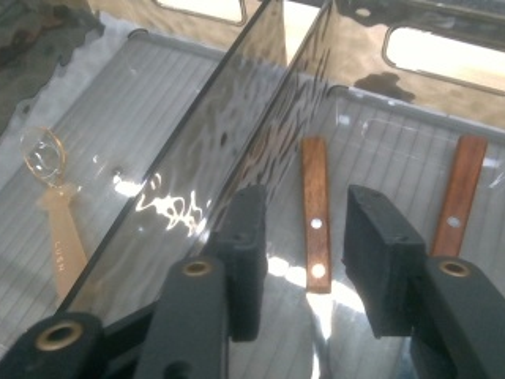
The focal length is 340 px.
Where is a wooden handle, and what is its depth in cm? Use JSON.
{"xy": [472, 146], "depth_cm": 22.1}
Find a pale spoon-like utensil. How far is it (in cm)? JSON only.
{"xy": [43, 150], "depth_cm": 24.7}
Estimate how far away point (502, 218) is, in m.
0.20
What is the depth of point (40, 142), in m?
0.25
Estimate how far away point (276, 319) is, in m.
0.19
